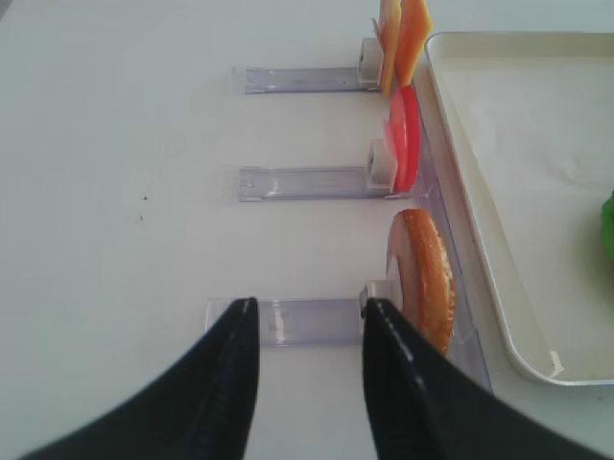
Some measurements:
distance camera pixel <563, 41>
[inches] 19.5
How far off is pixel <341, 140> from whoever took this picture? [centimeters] 45.2
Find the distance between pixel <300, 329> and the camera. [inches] 13.3
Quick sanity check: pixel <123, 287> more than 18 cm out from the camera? yes
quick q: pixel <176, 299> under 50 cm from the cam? yes
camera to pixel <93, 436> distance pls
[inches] 2.4
